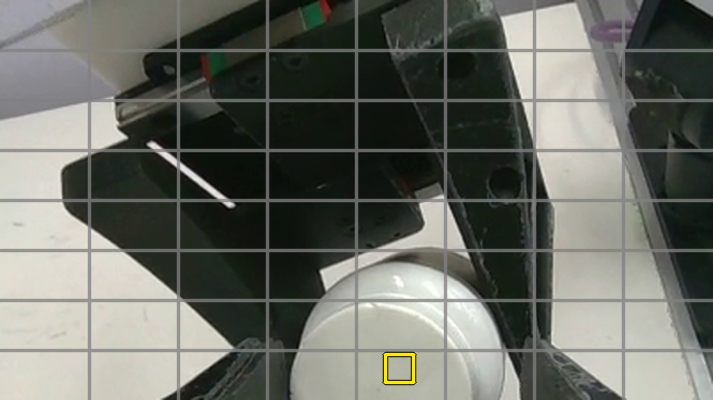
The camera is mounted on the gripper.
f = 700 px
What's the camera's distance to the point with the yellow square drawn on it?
138 mm
